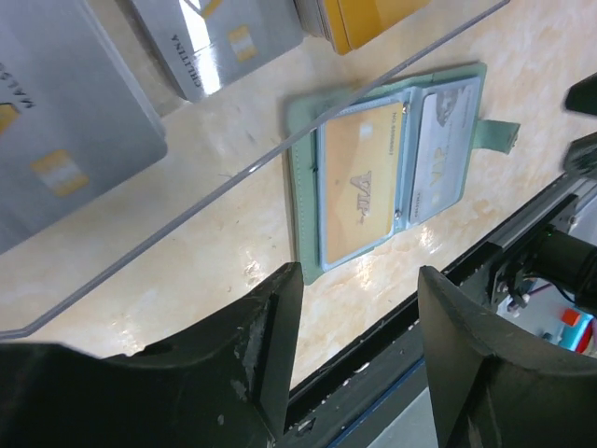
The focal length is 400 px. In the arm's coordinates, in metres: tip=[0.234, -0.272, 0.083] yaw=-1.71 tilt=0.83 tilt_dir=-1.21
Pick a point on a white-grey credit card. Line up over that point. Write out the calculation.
White-grey credit card: pixel (451, 103)
Where the gripper would land: (256, 212)
Error right in the image ≈ 0.134 m
Error up in the image ≈ 0.034 m
Image right, in the arm's axes = (cos(yaw), sin(yaw)) = (cos(-1.71), sin(-1.71)) = (-0.139, -0.990)
Image up, in the arm's axes = (-sin(yaw), cos(yaw)) = (0.990, -0.139)
Move = error right × image right + error up × image up = 0.134 × (-0.139, -0.990) + 0.034 × (0.990, -0.139) = (0.015, -0.137) m
New position = tip + move = (0.234, -0.272) + (0.015, -0.137) = (0.249, -0.409) m
Distance to move = √(0.015² + (-0.137)²) = 0.138 m
Lined up to begin with (within 0.02 m)? 0.138 ≥ 0.02, so no
